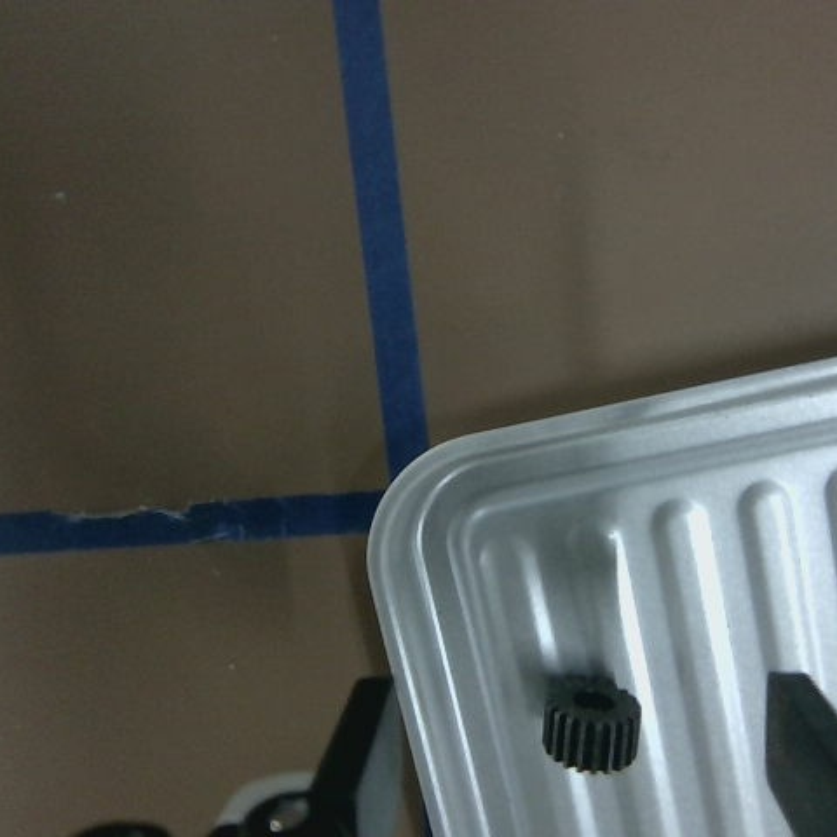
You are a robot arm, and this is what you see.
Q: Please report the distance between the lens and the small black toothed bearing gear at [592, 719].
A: about 17.5 cm
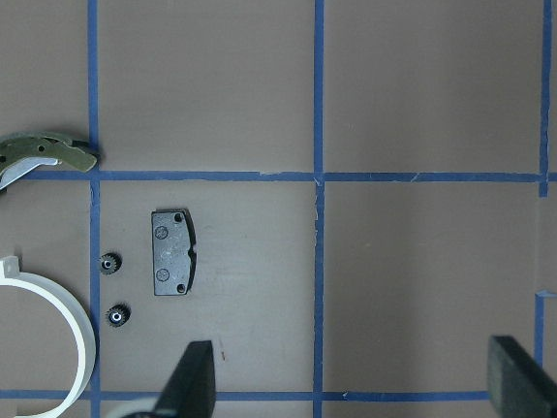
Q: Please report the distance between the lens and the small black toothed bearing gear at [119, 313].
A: about 47.6 cm
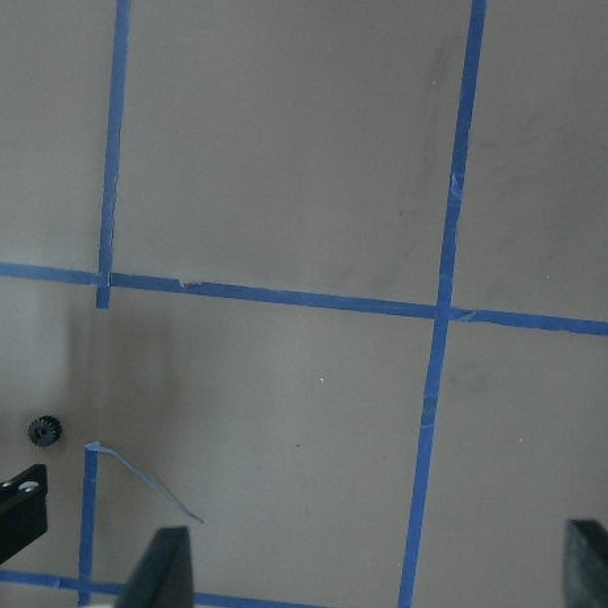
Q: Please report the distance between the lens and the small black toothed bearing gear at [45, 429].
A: about 45.2 cm
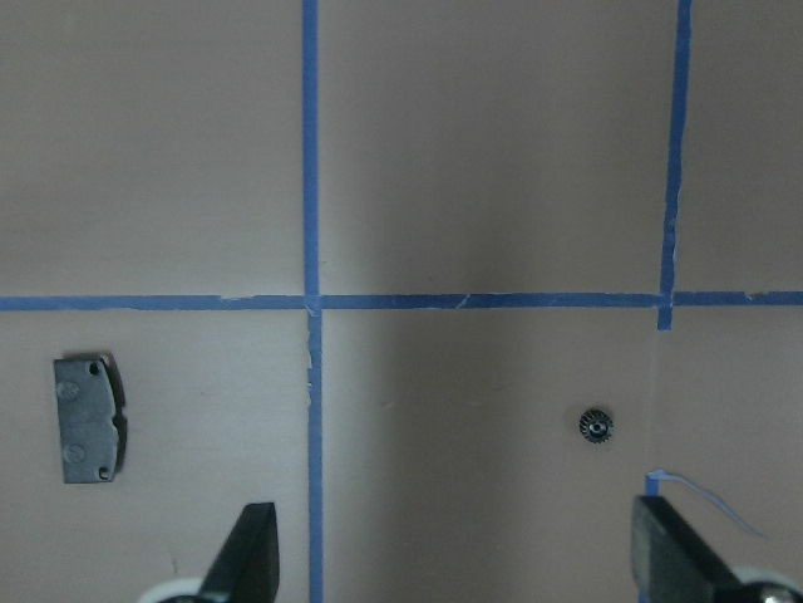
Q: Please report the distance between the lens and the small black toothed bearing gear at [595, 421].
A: about 40.6 cm
